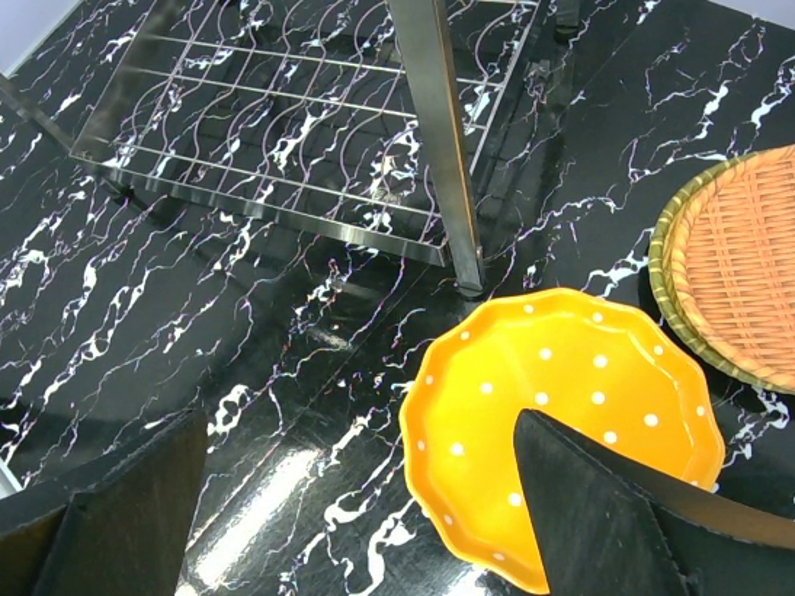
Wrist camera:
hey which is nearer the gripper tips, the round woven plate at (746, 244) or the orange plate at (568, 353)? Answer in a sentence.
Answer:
It's the orange plate that's closer.
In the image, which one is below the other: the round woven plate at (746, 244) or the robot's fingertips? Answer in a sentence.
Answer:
The robot's fingertips appear below the round woven plate at (746, 244) in the image.
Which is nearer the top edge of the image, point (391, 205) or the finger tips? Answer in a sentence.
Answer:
Point (391, 205) is closer to the top edge than the finger tips.
